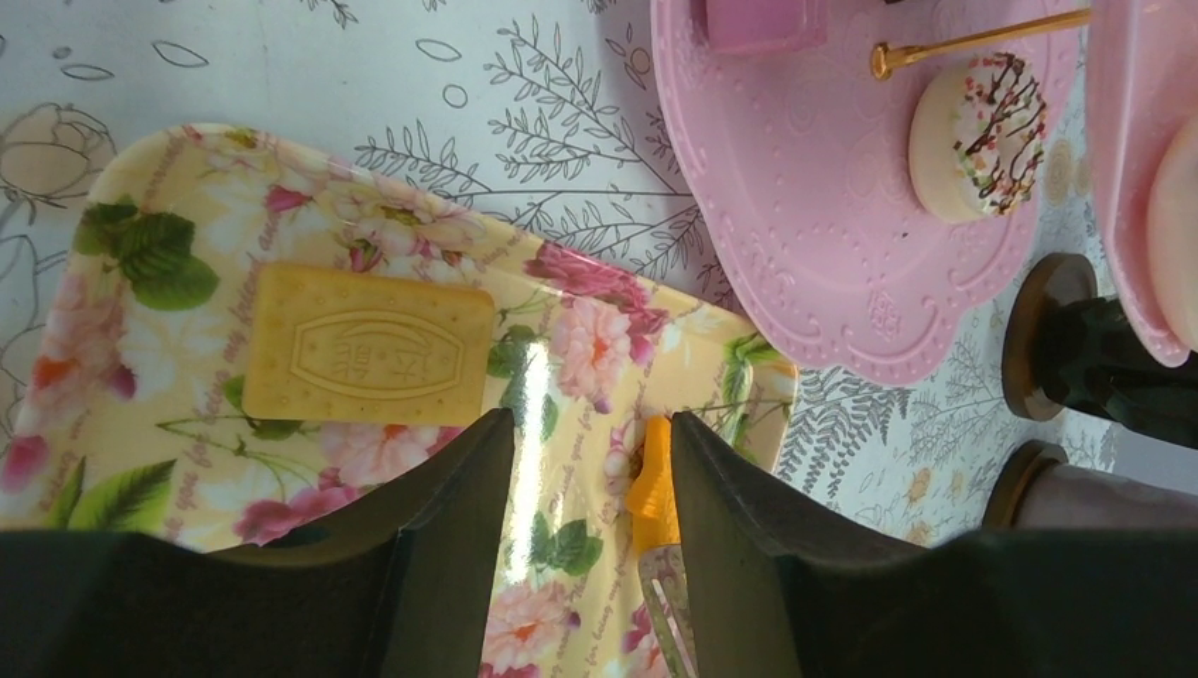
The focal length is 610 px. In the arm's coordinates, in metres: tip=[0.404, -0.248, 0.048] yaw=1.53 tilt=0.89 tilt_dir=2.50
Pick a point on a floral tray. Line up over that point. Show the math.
Floral tray: at (139, 455)
Going straight down, the gripper lands at: (524, 391)
Gap right in the image ≈ -0.092 m
Gap up in the image ≈ -0.002 m
Image right, in the arm's axes = (cos(yaw), sin(yaw)) = (cos(1.53), sin(1.53)) = (0.041, 0.999)
Image up, in the arm's axes = (-sin(yaw), cos(yaw)) = (-0.999, 0.041)
Move = gap right × image right + gap up × image up = -0.092 × (0.041, 0.999) + (-0.002) × (-0.999, 0.041) = (-0.002, -0.092) m
Target = tip + move = (0.404, -0.248) + (-0.002, -0.092) = (0.402, -0.340) m
Distance to move = √((-0.002)² + (-0.092)²) = 0.092 m
Lined up already (within 0.02 m)? 0.092 ≥ 0.02, so no
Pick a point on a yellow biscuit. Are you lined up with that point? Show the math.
Yellow biscuit: at (368, 342)
Going straight down, the gripper lands at: (524, 391)
Gap right in the image ≈ -0.045 m
Gap up in the image ≈ 0.020 m
Image right, in the arm's axes = (cos(yaw), sin(yaw)) = (cos(1.53), sin(1.53)) = (0.041, 0.999)
Image up, in the arm's axes = (-sin(yaw), cos(yaw)) = (-0.999, 0.041)
Move = gap right × image right + gap up × image up = -0.045 × (0.041, 0.999) + 0.020 × (-0.999, 0.041) = (-0.022, -0.044) m
Target = tip + move = (0.404, -0.248) + (-0.022, -0.044) = (0.382, -0.292) m
Distance to move = √((-0.022)² + (-0.044)²) = 0.049 m
Lined up (within 0.02 m)? 0.049 ≥ 0.02, so no
